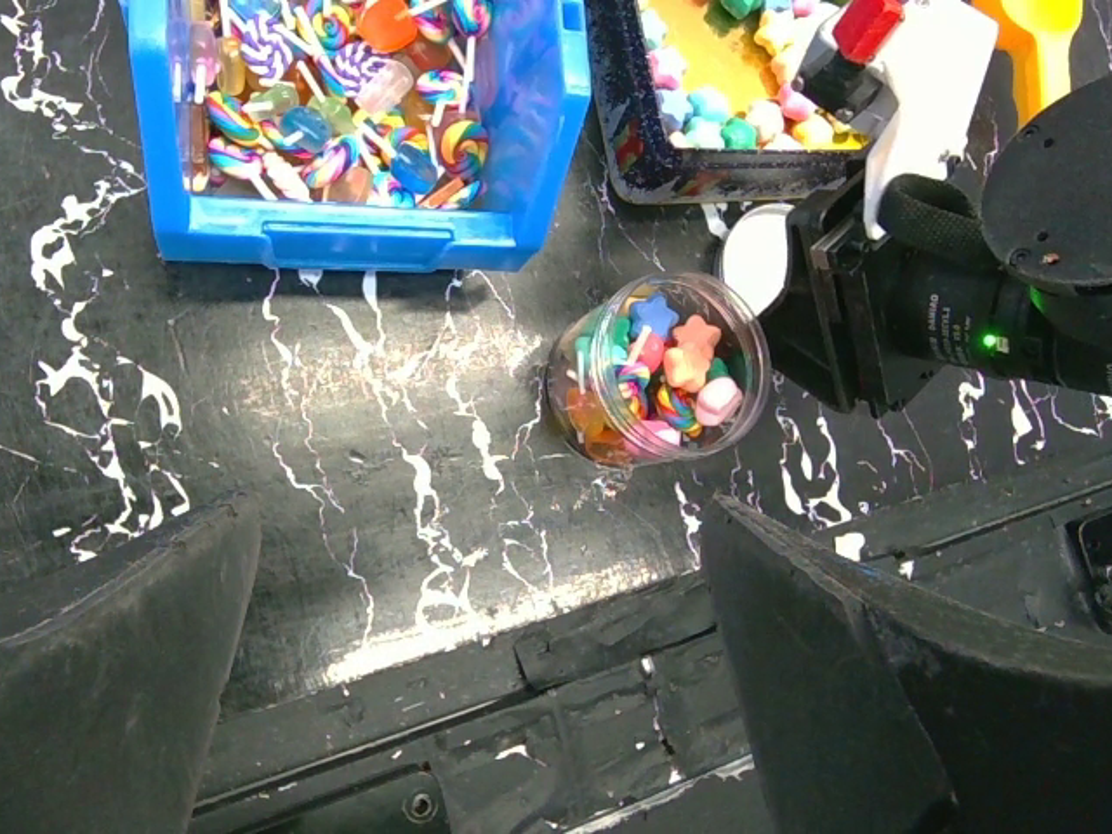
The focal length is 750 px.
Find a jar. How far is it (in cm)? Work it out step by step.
Location: (622, 416)
Endpoints: (546, 380), (767, 358)
Span in the image = √((767 − 546)² + (380 − 358)²) = 222 px
True span ≈ 10.1 cm
Depth = focal length × true span / span in the image = 750 × 10.1 / 222 = 34.1 cm
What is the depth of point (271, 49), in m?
0.305
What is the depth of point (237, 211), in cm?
28.0
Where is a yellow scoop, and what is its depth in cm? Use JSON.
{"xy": [1046, 42], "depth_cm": 45.2}
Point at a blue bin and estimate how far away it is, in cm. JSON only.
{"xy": [223, 230], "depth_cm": 27.8}
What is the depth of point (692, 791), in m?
0.357
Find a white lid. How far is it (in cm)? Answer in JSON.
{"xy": [754, 244], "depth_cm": 41.3}
